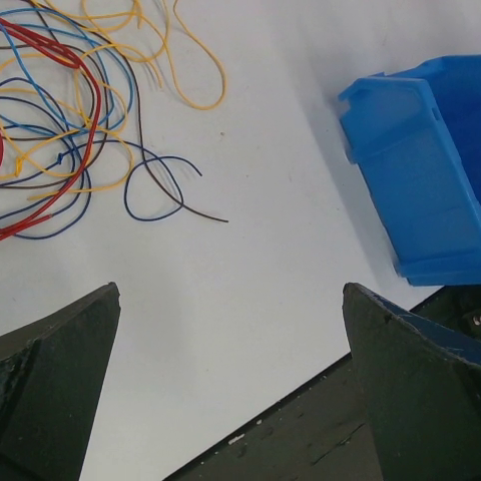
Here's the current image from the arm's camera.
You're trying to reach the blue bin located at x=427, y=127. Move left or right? Right.
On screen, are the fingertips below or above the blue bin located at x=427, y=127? Below.
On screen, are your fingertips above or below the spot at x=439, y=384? Above.
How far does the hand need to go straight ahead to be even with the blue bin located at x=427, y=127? Approximately 0.212 m.
